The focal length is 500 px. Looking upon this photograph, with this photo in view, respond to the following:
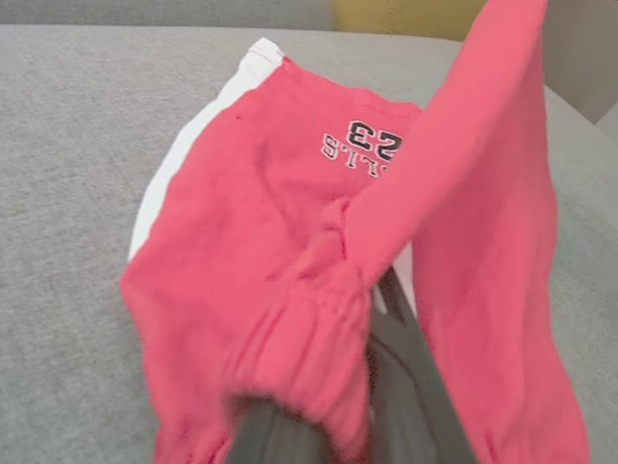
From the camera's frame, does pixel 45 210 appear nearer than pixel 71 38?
Yes

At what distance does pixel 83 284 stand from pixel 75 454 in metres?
0.06

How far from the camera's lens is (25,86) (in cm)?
24.4

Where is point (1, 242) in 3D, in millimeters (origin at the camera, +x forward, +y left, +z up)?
(183, 109, -4)

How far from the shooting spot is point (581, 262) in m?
0.34

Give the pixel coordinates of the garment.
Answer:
(268, 213)

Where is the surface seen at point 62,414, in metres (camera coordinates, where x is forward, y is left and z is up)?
(0.154, 0.074, -0.055)

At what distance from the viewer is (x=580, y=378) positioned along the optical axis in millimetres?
257

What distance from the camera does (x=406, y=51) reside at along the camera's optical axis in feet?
1.59

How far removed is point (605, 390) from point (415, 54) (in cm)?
35.7

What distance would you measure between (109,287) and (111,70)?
14.6cm

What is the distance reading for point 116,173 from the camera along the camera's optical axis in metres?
0.22

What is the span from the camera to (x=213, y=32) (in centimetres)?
34.9

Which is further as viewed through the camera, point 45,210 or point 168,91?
point 168,91

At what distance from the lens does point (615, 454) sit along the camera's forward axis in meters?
0.23

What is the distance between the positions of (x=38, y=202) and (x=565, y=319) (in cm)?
28.2

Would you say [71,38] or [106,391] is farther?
[71,38]

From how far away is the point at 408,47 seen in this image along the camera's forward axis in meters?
0.50
